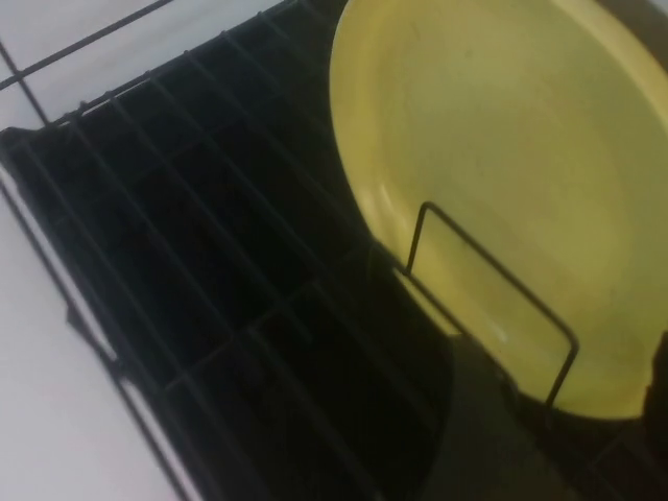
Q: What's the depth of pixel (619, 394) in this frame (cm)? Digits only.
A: 24.9
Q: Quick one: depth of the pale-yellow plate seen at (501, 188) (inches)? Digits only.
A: 10.1
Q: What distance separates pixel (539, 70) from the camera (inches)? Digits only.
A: 8.0
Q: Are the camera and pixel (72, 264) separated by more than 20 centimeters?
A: yep
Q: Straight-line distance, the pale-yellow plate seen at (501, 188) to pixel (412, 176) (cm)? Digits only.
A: 5.6
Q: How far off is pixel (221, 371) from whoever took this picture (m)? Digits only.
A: 0.324
